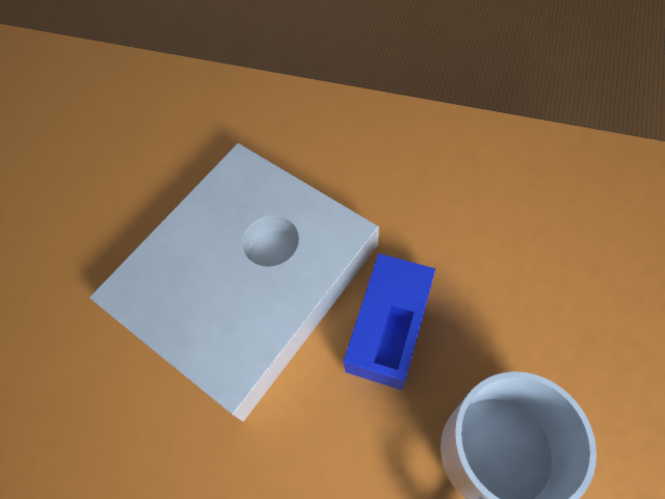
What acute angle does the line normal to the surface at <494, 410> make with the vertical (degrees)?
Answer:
0
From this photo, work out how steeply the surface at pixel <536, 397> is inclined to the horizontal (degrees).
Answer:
90
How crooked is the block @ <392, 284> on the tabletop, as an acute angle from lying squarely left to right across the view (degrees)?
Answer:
72
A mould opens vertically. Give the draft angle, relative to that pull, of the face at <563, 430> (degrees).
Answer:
0
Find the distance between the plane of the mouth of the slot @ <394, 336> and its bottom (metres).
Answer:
0.02
